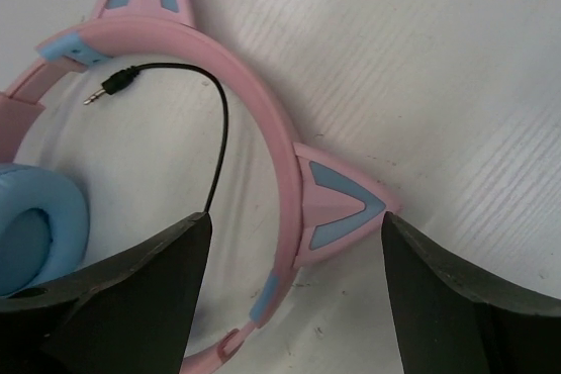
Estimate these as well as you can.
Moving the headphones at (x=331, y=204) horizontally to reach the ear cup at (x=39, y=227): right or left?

left

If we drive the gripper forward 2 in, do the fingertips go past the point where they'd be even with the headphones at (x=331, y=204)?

yes

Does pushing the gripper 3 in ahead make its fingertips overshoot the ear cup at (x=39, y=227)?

yes

